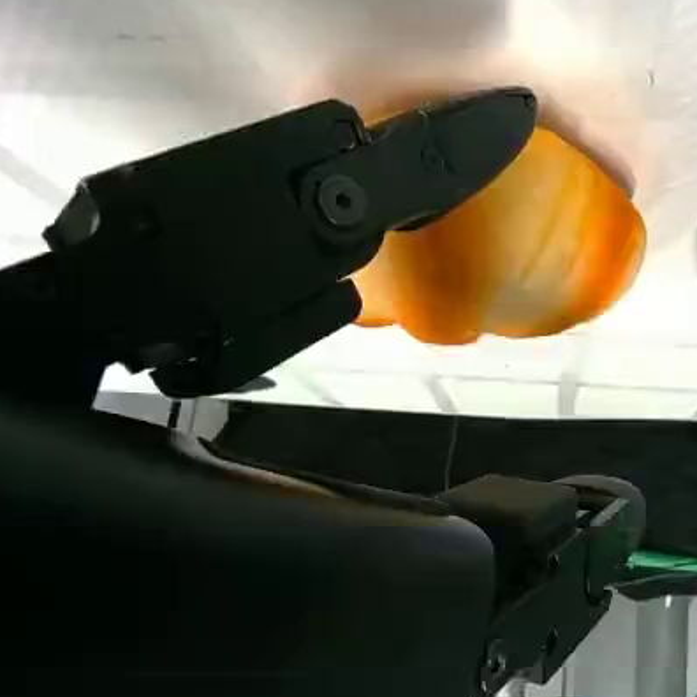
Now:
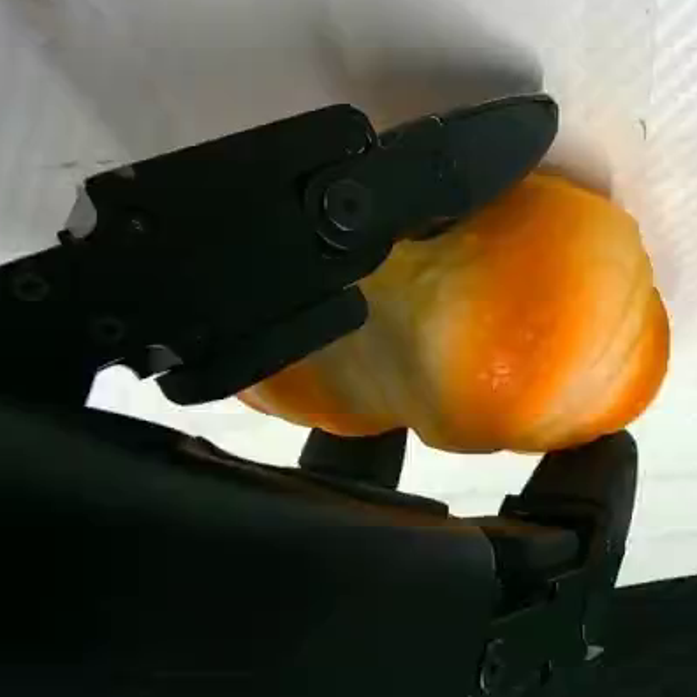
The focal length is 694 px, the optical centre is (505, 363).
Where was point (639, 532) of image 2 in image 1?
[605, 380]
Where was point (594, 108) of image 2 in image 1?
[607, 56]
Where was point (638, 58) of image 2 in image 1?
[653, 23]
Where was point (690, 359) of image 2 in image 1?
[668, 259]
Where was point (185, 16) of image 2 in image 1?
out of view
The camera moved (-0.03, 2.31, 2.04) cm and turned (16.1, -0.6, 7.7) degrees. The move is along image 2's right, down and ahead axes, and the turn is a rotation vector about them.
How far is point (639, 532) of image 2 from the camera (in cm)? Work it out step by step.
Match in image 1: (605, 380)
Lens distortion: small
With the camera's turn undone = (605, 380) rotated by (-16.1, 0.6, -7.7) degrees = (632, 566)
Shift in y = 566 − 532 = 34 px
Pixels from centre = 566 − 363 = 203 px
Depth = (focal length × move down − pixels from centre × move ahead) / shift = (694 × 2.31 − 203 × 2.04) / 34 = (1603.14 − 414.12) / 34 = 1189.02 / 34 = 35.0 cm
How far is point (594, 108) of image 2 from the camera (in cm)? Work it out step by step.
Match in image 1: (607, 56)
Lens distortion: small
With the camera's turn undone = (607, 56) rotated by (-16.1, 0.6, -7.7) degrees = (580, 257)
Shift in y = 257 − 108 = 149 px
Pixels from centre = 257 − 363 = -106 px
Depth = (focal length × move down − pixels from centre × move ahead) / shift = (694 × 2.31 − (-106) × 2.04) / 149 = (1603.14 − (-216.24)) / 149 = 1819.38 / 149 = 12.2 cm
